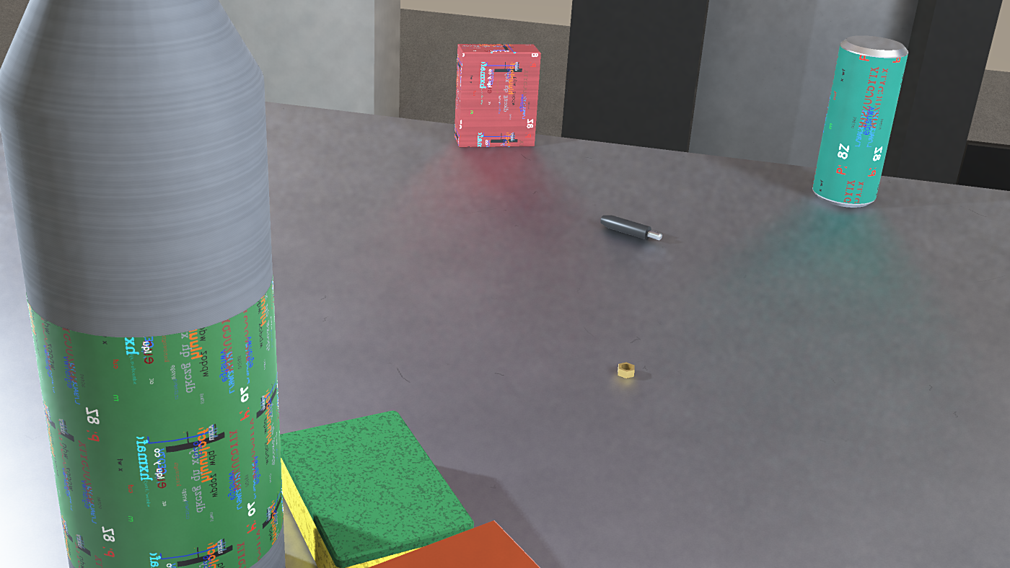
[request] Given the box at (496, 95) and the spot at pixel (253, 504), return the one closer to the camera.
[reply] The spot at pixel (253, 504).
[request] Given the can at (859, 120) and the nut at (625, 370), return the one closer to the camera.
[reply] The nut.
[request] Given the plug at (630, 227) and the spot at pixel (229, 538), return the one closer to the camera.
[reply] The spot at pixel (229, 538).
[request] Given the spot at pixel (668, 530) and the spot at pixel (852, 107), return the one closer to the camera.
[reply] The spot at pixel (668, 530).
[request] Say the depth of the spot at pixel (904, 58). Round it. Write numbers in words.
[reply] Eighty-eight centimetres.
